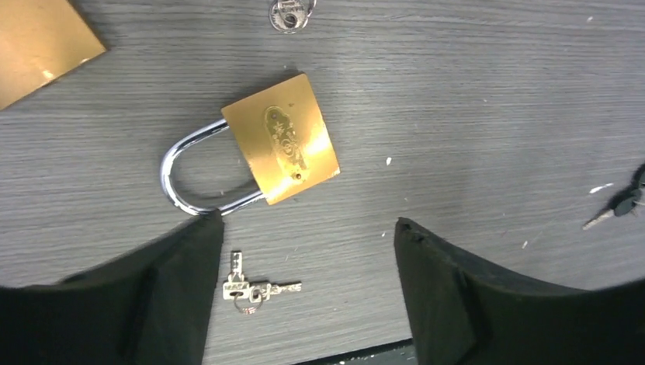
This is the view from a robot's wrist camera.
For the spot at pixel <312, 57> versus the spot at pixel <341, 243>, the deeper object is the spot at pixel <341, 243>.
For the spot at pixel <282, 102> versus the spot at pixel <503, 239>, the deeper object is the spot at pixel <503, 239>.
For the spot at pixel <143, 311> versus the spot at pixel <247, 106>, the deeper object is the spot at pixel <247, 106>.
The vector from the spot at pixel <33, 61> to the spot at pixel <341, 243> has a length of 20.5 centimeters.
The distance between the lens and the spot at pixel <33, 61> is 14.3 centimeters.
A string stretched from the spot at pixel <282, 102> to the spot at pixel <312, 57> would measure 3.4 centimeters.
